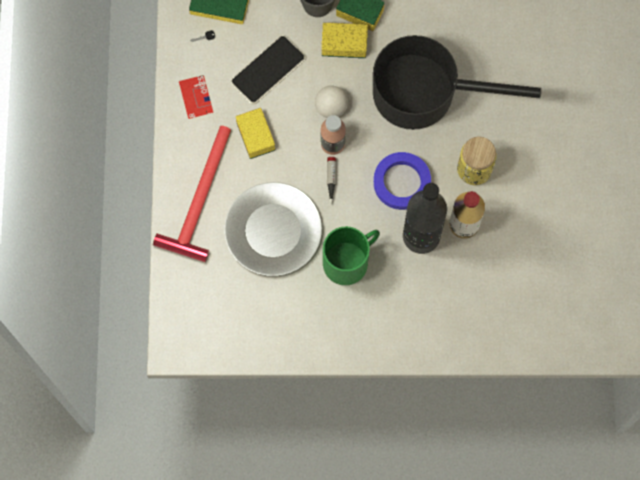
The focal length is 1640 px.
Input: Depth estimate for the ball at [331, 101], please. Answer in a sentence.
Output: The estimated depth of the ball at [331, 101] from the camera is 10.8 feet.
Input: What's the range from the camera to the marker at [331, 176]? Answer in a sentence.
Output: The marker at [331, 176] has a depth from the camera of 10.8 feet.
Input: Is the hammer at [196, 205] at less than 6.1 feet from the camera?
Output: no
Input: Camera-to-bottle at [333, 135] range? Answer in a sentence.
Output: The distance from the camera to the bottle at [333, 135] is 10.6 feet.
